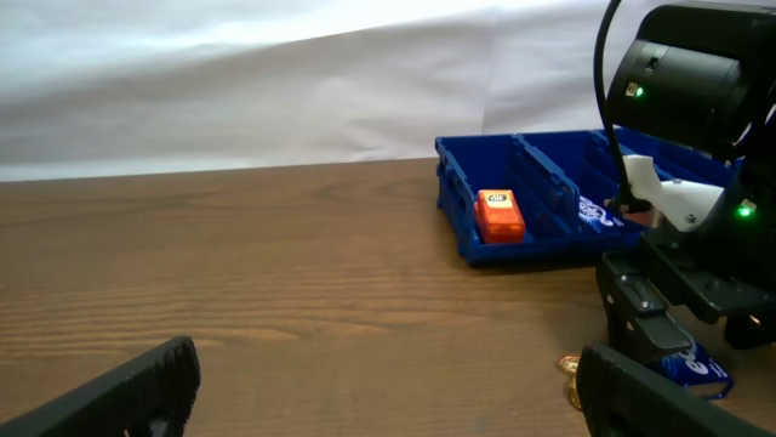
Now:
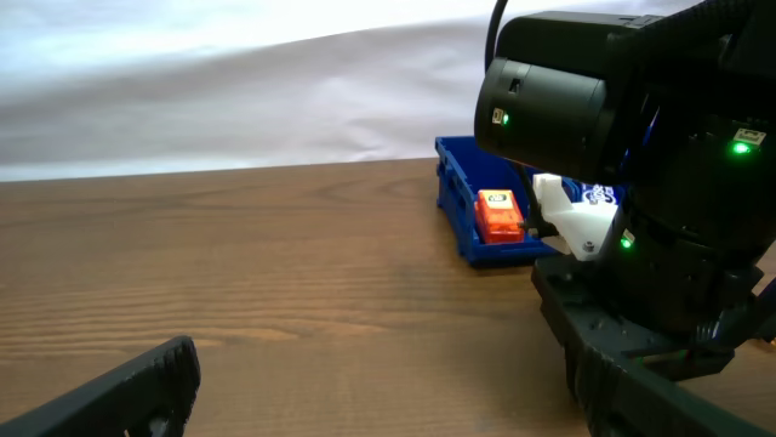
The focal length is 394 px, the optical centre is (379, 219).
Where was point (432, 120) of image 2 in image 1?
[432, 121]
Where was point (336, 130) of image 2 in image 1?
[336, 130]
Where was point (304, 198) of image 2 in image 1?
[304, 198]
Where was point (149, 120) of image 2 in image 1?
[149, 120]
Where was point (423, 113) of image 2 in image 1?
[423, 113]
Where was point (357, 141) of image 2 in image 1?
[356, 141]
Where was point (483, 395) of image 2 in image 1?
[483, 395]
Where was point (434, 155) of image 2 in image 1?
[434, 156]
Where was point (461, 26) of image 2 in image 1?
[461, 26]
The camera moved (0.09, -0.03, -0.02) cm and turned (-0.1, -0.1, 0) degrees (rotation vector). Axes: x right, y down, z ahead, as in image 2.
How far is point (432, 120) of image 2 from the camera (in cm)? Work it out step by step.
Match in image 1: (432, 121)
Lens distortion: small
Without the rotation = (432, 121) rotated by (0.1, 0.1, 0) degrees = (433, 120)
Shift in x = 433 − 432 = 1 px, too small to triangulate
Depth ≈ 59.1 cm
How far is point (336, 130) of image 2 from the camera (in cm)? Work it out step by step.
Match in image 1: (336, 130)
Lens distortion: small
Without the rotation = (336, 130) rotated by (0.1, 0.1, 0) degrees = (337, 129)
Shift in x = 337 − 336 = 1 px, too small to triangulate
Depth ≈ 59.2 cm
